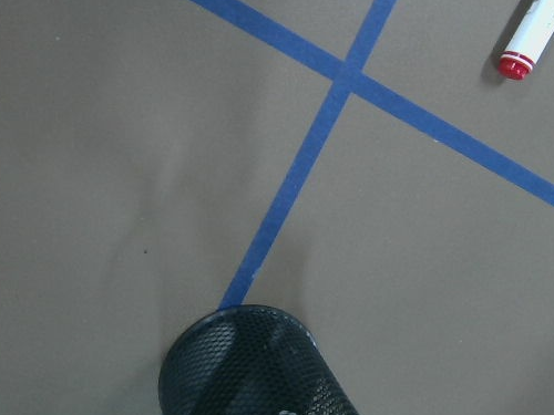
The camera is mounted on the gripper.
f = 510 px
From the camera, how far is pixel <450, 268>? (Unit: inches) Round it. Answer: It's 11 in away.
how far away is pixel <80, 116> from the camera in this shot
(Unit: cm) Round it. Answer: Estimated at 21 cm.
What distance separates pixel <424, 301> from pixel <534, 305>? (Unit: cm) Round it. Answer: The distance is about 7 cm.
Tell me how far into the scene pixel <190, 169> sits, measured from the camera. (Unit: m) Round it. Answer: Close to 0.23 m.
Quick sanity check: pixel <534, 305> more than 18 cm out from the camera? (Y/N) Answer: Y
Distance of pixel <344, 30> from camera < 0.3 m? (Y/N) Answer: Y
